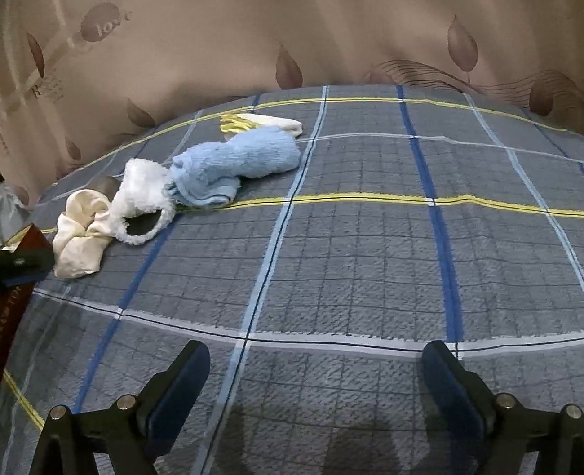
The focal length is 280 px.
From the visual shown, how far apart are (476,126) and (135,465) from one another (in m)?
0.376

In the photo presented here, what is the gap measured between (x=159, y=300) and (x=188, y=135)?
0.302 m

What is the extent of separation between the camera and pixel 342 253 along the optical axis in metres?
0.157

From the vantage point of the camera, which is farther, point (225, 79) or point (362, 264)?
point (225, 79)

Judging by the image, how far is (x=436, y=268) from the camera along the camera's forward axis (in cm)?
13.5

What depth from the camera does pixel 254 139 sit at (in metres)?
0.221

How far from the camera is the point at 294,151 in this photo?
0.229 m

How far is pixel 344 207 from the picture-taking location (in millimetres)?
187

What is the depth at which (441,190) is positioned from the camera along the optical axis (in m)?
0.181

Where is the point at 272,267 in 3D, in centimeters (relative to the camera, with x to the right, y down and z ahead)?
(-1.1, 1.7, 16.2)

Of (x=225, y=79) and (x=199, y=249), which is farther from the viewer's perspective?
(x=225, y=79)

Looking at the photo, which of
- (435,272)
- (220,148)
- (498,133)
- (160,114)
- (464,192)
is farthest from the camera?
(160,114)

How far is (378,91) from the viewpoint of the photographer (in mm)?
337

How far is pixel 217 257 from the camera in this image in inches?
7.06

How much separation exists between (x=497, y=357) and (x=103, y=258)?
0.303 m

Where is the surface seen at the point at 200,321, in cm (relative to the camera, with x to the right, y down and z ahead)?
(-5.2, 4.6, 14.4)

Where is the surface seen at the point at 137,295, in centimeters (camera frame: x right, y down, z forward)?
(-11.0, 3.8, 17.1)

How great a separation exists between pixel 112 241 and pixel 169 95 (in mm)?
301

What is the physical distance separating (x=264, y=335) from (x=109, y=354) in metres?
0.109

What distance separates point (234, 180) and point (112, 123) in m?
0.433

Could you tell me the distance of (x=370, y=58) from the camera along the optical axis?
1.071ft

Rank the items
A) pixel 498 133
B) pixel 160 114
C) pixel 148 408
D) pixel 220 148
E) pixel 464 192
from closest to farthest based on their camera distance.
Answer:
pixel 148 408, pixel 464 192, pixel 220 148, pixel 498 133, pixel 160 114

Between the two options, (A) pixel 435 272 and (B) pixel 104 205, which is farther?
(B) pixel 104 205
